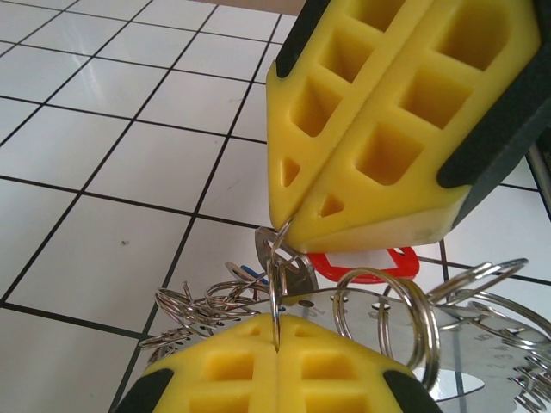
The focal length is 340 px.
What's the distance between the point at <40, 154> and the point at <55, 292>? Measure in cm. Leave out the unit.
14.7

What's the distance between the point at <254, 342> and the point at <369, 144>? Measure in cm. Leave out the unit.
4.9

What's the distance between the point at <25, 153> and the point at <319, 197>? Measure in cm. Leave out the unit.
33.7

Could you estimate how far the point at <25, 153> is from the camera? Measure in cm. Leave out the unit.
30.8

